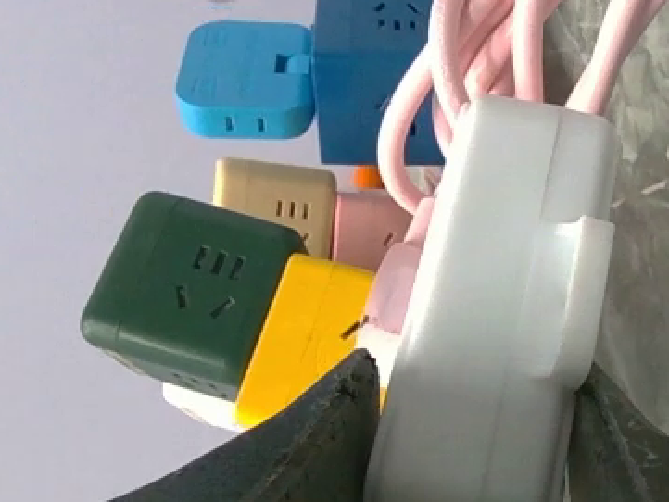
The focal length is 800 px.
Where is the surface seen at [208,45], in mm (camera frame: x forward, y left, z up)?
(369, 52, 89)

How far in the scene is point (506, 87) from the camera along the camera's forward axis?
191 mm

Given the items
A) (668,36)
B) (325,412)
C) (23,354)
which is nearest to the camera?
(325,412)

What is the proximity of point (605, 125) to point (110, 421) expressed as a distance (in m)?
0.577

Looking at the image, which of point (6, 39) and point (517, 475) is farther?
point (6, 39)

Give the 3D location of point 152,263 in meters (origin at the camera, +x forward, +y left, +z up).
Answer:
(0.279, 0.057, -0.005)

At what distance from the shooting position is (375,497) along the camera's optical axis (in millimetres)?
123

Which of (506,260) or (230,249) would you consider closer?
(506,260)

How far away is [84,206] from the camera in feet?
2.212

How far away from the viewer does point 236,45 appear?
1.211ft

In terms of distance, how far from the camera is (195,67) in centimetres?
36.1

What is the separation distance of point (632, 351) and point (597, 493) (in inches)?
8.11

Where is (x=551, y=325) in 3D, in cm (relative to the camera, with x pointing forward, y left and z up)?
(12.4, -3.5, -1.2)

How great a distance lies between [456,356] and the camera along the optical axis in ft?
0.412

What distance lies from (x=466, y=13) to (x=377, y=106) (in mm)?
152

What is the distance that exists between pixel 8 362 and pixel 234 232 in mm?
429

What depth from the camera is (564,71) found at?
35.2 cm

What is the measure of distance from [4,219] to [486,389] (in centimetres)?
60.2

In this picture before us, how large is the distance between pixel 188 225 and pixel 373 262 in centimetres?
13.5

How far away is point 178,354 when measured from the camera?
0.876 feet

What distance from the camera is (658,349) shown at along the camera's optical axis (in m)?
0.269

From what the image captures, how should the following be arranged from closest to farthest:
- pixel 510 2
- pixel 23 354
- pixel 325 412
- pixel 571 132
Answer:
pixel 325 412
pixel 571 132
pixel 510 2
pixel 23 354
